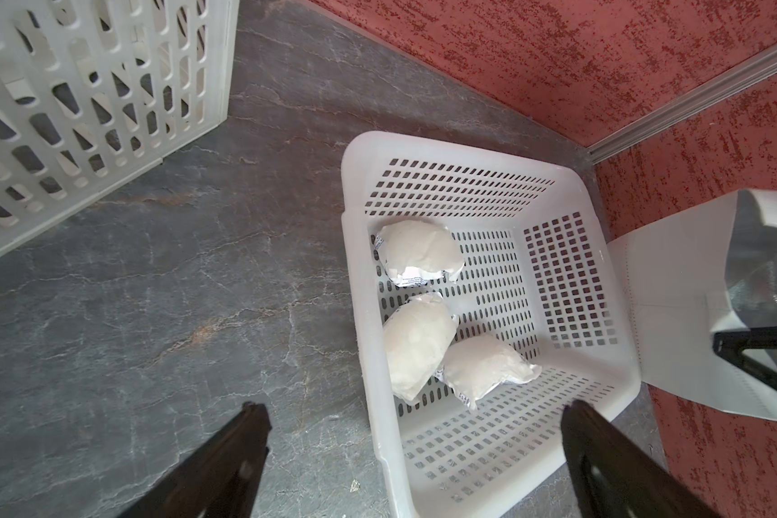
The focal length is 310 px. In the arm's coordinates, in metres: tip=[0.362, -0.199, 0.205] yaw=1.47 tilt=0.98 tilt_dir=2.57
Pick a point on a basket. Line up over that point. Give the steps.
Basket: pixel (361, 313)
Where the gripper would land: (280, 388)
Error right in the picture: about 0.020 m
Error up in the picture: about 0.044 m
Picture right, in the arm's axes = (cos(yaw), sin(yaw)) = (cos(1.47), sin(1.47)) = (0.101, 0.995)
Picture up, in the arm's axes = (-sin(yaw), cos(yaw)) = (-0.995, 0.101)
Move = error right * picture right + error up * picture up = 0.020 * (0.101, 0.995) + 0.044 * (-0.995, 0.101) = (-0.042, 0.024) m
New position = tip + move = (0.362, -0.199) + (-0.042, 0.024) = (0.320, -0.175) m
Length of the move = sqrt((-0.042)^2 + 0.024^2) = 0.048 m
Lined up to begin with (within 0.02 m)? 0.048 >= 0.02, so no
